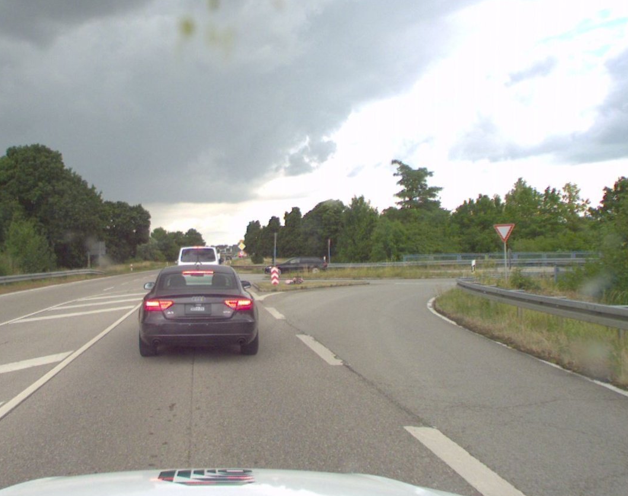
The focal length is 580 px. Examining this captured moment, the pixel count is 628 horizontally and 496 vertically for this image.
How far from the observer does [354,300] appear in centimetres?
1957

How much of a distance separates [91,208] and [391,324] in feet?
145

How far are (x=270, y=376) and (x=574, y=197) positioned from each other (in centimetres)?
7201

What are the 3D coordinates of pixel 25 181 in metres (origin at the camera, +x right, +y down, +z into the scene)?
(-25.17, -5.73, 46.23)

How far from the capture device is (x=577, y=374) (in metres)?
7.79

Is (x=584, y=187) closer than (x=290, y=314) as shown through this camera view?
No

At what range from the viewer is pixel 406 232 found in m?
52.0

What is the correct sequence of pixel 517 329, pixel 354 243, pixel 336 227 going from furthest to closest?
pixel 336 227 → pixel 354 243 → pixel 517 329

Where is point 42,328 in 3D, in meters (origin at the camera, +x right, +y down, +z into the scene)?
(-5.90, 1.75, 11.61)

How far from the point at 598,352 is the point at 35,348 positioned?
329 inches

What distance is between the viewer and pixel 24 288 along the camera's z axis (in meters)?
26.2

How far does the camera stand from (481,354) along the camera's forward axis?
30.3 feet

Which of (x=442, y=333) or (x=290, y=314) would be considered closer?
(x=442, y=333)

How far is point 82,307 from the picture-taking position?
55.5 ft

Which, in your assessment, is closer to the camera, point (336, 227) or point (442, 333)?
point (442, 333)

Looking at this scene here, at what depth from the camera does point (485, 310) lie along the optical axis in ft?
49.1

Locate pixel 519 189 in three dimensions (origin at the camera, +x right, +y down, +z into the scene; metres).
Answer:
(25.10, -7.28, 80.26)

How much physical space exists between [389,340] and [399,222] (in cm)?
4126

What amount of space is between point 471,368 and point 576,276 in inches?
900

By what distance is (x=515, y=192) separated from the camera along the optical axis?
81.8 metres

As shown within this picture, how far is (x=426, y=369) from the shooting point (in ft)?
25.9

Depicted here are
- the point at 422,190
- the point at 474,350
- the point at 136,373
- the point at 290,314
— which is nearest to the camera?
the point at 136,373

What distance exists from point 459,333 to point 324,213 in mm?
68106
